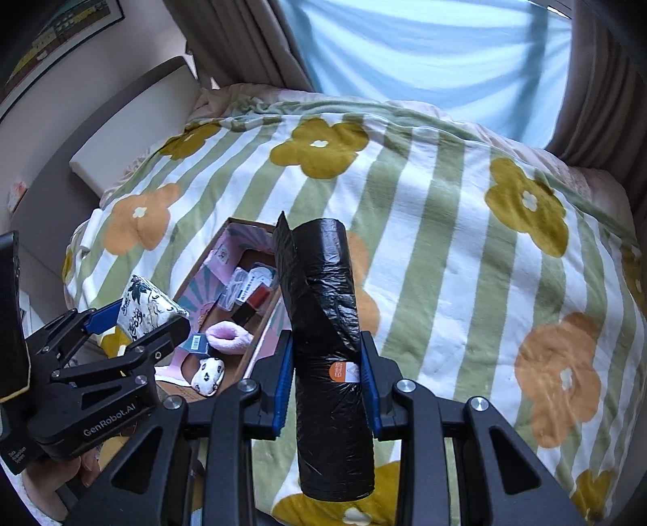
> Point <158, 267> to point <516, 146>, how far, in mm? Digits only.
1051
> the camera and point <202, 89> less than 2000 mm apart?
Yes
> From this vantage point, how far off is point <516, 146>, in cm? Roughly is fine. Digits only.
50
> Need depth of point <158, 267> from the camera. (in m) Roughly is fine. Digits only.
0.51
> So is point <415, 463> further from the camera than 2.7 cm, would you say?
Yes
